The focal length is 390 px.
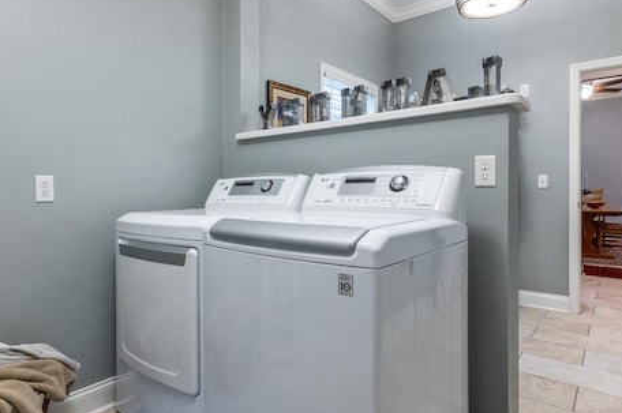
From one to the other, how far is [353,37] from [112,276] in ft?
10.0

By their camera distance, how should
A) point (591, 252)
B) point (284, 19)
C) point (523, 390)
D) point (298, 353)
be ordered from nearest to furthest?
point (298, 353) → point (523, 390) → point (284, 19) → point (591, 252)

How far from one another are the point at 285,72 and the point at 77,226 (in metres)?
1.86

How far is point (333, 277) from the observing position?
0.95 meters

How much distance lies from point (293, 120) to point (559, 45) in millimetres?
2631

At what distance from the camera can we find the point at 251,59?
7.99 ft

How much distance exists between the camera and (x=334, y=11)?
3473mm

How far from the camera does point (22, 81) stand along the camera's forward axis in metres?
1.51

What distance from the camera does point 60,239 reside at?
1.65m

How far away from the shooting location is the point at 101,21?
1771 millimetres

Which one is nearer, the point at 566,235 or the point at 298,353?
the point at 298,353

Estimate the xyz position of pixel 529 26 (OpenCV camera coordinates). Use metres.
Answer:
(1.90, -1.58, 3.53)

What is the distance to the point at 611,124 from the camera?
7.94 metres

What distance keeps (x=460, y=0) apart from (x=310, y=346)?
2.56 meters

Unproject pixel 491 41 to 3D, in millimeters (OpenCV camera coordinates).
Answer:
(1667, -1542, 3729)

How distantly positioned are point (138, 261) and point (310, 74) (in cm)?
224

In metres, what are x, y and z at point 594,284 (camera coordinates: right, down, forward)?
(2.95, 0.81, 4.37)

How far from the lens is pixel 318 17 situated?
10.8 feet

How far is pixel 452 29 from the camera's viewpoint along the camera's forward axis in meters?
3.97

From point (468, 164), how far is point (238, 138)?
1312mm

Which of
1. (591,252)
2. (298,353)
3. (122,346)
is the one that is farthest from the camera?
(591,252)

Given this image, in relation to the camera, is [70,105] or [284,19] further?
[284,19]

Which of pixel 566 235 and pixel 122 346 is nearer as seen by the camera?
pixel 122 346
